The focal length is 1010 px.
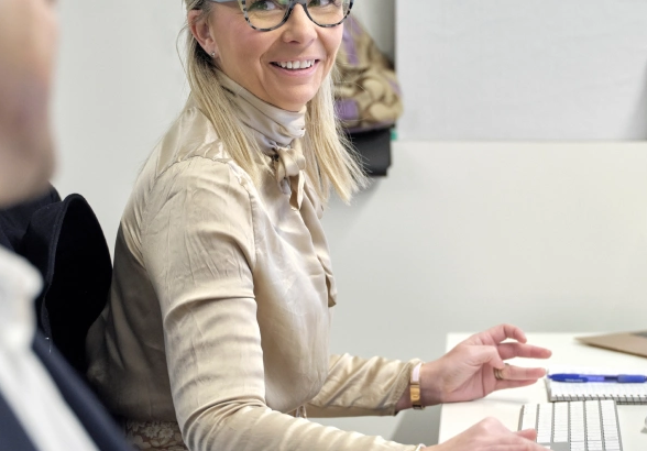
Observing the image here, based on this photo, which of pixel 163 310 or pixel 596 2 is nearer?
pixel 163 310

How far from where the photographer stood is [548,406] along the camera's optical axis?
1563 millimetres

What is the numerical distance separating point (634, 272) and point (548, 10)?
0.68 meters

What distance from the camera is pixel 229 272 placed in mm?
1313

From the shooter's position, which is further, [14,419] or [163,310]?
[163,310]

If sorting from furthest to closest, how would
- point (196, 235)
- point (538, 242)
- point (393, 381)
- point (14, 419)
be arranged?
point (538, 242) > point (393, 381) > point (196, 235) > point (14, 419)

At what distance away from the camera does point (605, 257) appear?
2478 millimetres

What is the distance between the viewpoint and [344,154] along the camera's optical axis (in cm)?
186

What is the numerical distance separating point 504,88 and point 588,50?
223mm

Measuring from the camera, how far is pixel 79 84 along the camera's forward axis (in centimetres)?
255

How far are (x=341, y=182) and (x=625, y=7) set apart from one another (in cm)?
108

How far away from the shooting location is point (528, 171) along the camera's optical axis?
8.13 feet

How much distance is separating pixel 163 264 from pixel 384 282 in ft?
4.17

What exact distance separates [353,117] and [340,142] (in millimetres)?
473

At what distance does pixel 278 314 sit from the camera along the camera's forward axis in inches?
56.5

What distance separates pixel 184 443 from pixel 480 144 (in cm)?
129

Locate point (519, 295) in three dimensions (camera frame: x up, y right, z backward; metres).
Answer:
(-0.17, 0.48, -2.51)

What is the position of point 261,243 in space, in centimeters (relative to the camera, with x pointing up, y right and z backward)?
(-2, -9, -140)

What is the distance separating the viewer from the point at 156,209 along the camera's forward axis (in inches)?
54.5

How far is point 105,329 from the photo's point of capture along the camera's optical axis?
152 cm

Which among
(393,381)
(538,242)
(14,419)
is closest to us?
(14,419)

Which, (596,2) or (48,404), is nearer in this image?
(48,404)

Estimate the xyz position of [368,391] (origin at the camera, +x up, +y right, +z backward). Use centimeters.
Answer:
(-29, 8, -176)
